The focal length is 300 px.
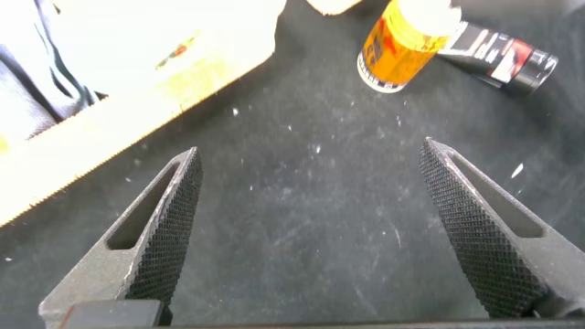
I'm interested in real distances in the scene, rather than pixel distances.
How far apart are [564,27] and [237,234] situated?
52.1 centimetres

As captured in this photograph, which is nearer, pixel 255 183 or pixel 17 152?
pixel 17 152

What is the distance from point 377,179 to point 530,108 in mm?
230

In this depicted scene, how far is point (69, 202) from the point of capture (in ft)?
0.811

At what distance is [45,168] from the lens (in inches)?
8.49

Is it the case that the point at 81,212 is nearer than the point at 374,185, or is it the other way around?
the point at 81,212

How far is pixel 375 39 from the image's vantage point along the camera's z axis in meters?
0.296

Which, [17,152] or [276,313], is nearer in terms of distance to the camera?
[17,152]

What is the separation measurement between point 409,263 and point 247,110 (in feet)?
0.705

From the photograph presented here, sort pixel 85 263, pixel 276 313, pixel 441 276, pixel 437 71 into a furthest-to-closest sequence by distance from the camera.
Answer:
pixel 437 71 > pixel 441 276 > pixel 276 313 > pixel 85 263

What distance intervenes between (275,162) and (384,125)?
12.5 cm

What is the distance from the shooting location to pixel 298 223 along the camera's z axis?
0.892 ft

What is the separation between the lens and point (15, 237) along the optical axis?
0.233 m

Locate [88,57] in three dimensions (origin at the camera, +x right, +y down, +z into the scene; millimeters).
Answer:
(-153, -82, 225)

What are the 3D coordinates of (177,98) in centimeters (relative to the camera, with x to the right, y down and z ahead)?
(-9.8, -5.8, 26.4)

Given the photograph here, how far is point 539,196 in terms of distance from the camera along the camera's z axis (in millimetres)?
320

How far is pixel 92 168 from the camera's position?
0.843 feet

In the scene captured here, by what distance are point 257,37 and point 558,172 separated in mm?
367

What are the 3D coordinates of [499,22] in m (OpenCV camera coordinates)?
(0.284, -0.188, 0.390)

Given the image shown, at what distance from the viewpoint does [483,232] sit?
0.247 feet

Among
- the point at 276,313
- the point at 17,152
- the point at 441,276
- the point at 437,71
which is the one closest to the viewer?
the point at 17,152

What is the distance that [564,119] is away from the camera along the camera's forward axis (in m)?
0.360

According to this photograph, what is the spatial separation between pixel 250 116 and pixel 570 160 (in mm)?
374
